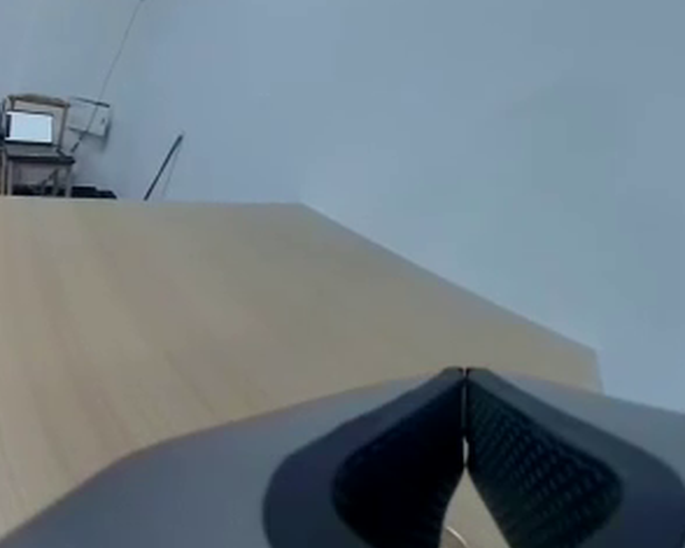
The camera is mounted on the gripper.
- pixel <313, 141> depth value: 1.211 metres
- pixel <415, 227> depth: 0.995 metres
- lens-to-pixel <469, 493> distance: 0.318 metres
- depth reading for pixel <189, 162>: 1.788 metres
